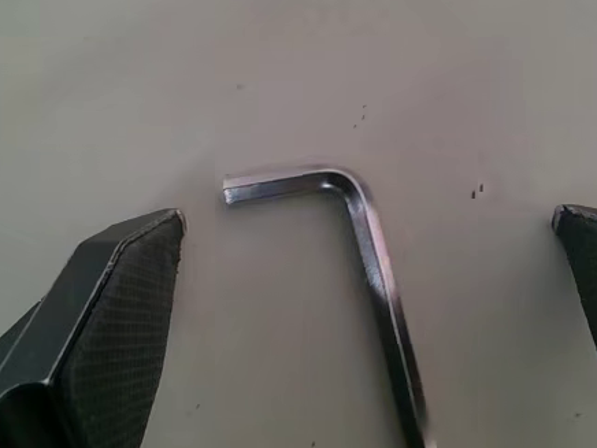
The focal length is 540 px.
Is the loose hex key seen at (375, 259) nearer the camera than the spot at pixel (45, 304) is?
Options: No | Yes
No
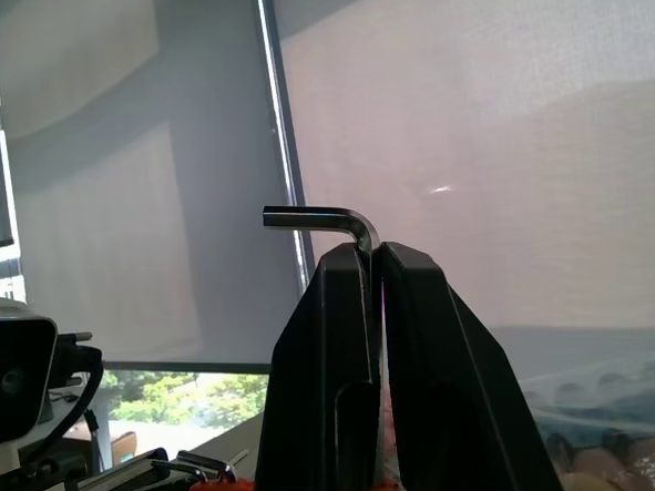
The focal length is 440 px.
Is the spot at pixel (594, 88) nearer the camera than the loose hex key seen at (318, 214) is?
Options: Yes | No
No
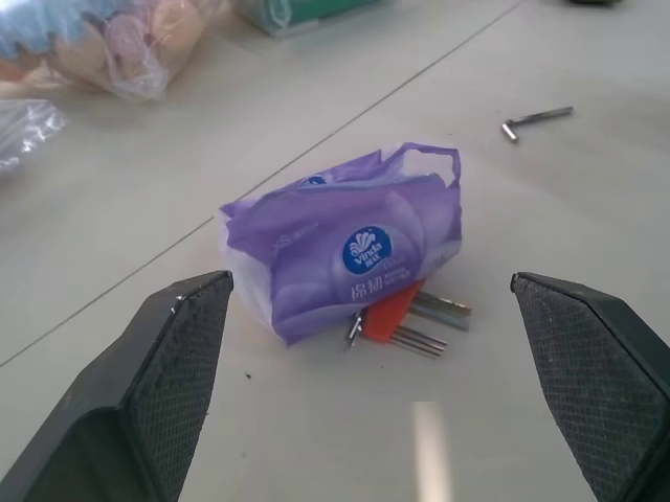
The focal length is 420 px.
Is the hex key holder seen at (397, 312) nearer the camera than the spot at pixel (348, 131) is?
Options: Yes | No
Yes
